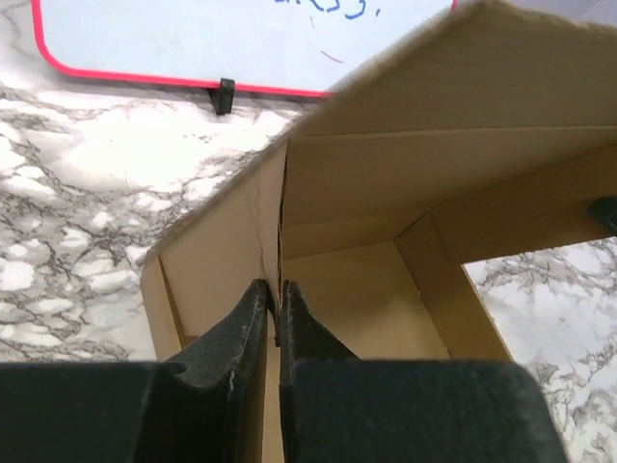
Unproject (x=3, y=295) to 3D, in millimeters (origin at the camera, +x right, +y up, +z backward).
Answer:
(-199, -42, -263)

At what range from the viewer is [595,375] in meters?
0.499

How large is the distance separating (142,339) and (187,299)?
0.087m

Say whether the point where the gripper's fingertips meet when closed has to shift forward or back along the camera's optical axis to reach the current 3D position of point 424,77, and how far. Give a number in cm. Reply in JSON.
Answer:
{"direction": "back", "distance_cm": 3.8}

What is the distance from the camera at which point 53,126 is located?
0.326 meters

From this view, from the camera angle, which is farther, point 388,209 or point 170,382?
point 388,209

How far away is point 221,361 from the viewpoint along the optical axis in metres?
0.078

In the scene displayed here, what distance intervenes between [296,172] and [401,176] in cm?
7.3

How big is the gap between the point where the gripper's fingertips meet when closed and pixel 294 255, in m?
0.203

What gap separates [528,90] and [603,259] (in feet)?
1.995

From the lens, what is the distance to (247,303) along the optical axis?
0.384 feet

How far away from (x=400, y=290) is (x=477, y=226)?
9.8 centimetres

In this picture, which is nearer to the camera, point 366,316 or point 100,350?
point 100,350

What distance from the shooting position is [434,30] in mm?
91

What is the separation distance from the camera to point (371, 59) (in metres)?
0.458

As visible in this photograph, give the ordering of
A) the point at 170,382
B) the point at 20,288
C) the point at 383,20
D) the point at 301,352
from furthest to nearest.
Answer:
the point at 383,20 → the point at 20,288 → the point at 301,352 → the point at 170,382

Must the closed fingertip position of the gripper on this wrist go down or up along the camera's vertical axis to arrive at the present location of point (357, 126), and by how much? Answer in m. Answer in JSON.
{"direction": "up", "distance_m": 0.053}

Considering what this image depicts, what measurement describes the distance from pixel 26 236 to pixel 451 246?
0.332 m

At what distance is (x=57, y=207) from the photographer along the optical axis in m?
0.302

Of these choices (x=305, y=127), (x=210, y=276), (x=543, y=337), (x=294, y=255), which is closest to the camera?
(x=305, y=127)

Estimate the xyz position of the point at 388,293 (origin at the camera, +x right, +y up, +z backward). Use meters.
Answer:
(0.075, -0.058, -0.394)

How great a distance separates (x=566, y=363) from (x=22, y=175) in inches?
22.66

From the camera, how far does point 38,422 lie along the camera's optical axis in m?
0.031

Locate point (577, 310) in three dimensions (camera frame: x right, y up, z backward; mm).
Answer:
(345, -101, -539)

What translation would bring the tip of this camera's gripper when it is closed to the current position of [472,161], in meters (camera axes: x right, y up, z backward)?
(0.097, 0.057, -0.071)

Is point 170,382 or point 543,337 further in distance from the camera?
point 543,337

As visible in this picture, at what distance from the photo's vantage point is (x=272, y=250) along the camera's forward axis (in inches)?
5.38
